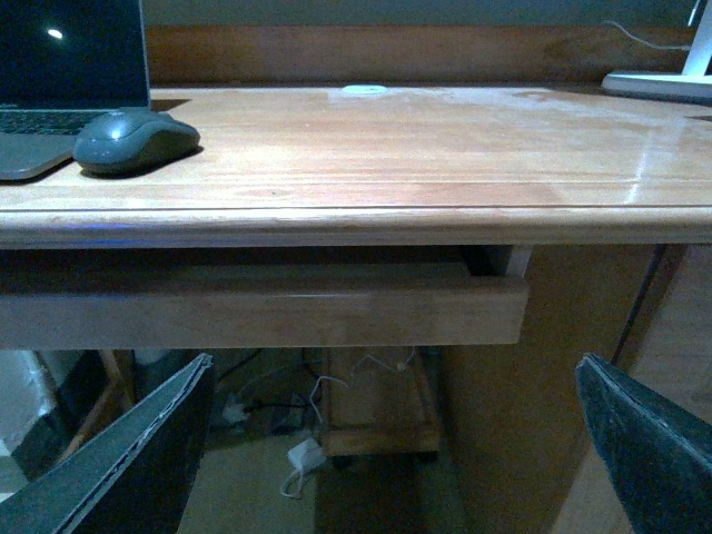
Would you need to slide right to line up with the dark grey mouse near (x=135, y=139)? Answer: no
Moving forward 20 cm along where it's aimed, does the hand stay short of the dark grey mouse near (x=135, y=139)? Answer: yes
